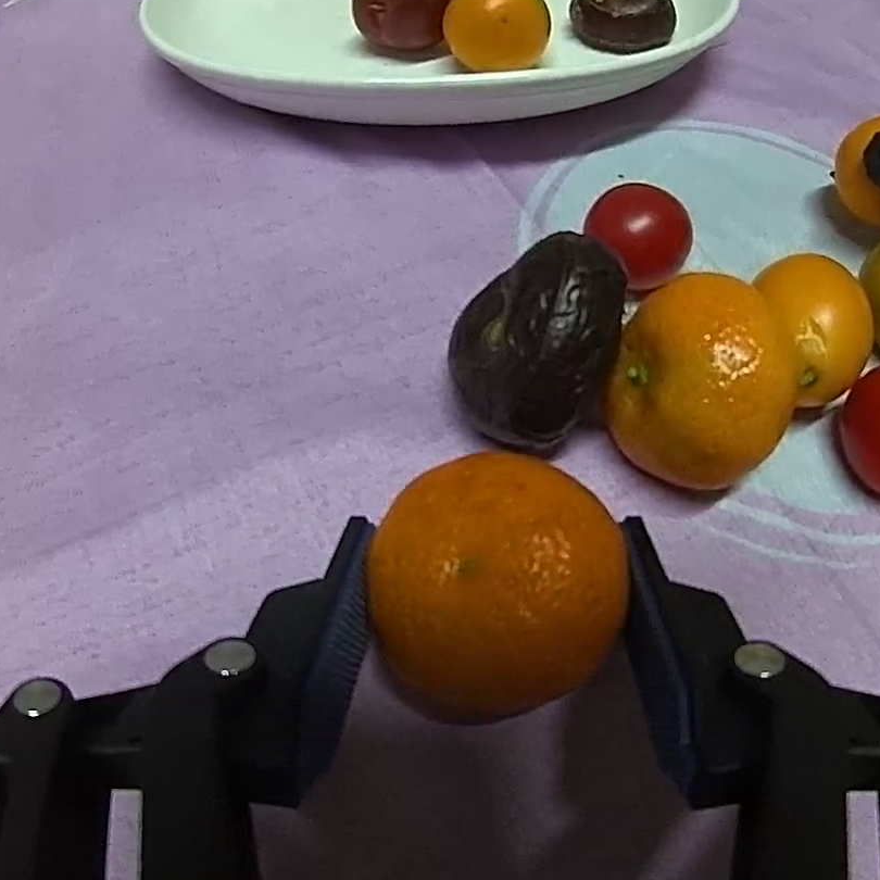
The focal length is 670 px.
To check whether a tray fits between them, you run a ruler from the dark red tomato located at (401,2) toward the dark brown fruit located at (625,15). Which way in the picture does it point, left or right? right
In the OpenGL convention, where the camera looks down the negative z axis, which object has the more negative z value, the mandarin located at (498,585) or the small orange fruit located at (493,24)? the small orange fruit
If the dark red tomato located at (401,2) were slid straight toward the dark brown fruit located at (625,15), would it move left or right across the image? right
